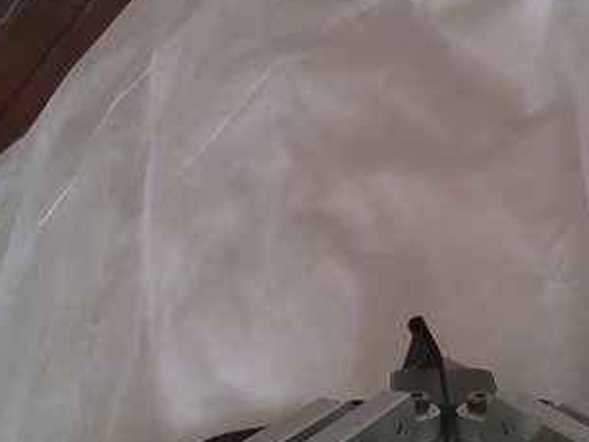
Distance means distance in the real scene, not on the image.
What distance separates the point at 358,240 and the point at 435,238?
5.7cm

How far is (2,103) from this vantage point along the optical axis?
2.86 metres

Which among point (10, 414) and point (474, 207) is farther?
point (10, 414)

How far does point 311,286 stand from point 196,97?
32.4cm

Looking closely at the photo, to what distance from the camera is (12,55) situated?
2.77m

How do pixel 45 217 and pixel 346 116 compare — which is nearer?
pixel 346 116

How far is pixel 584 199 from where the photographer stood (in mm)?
301

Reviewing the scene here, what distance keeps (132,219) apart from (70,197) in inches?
8.20

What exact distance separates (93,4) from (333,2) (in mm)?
2324

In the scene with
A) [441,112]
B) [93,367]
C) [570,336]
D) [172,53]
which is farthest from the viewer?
[172,53]

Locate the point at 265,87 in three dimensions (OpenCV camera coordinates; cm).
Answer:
(-2.1, -10.2, 58.5)

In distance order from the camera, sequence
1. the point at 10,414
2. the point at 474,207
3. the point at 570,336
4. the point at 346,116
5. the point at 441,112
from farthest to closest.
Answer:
the point at 10,414 > the point at 346,116 > the point at 441,112 > the point at 474,207 > the point at 570,336

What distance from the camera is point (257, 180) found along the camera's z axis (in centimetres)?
52.3

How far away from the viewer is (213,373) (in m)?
0.45

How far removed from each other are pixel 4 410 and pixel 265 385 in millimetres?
368

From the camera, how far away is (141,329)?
55.0 cm

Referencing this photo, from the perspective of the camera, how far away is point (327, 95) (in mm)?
510

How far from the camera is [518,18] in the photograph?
0.39m

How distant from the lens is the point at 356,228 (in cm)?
41.3

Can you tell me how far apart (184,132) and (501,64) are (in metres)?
0.34

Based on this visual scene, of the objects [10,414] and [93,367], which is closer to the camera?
[93,367]

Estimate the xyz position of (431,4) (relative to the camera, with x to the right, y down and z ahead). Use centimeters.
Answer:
(8.7, -13.8, 47.3)

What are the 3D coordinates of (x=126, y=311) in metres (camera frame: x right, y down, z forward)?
(-0.123, 0.068, 0.585)
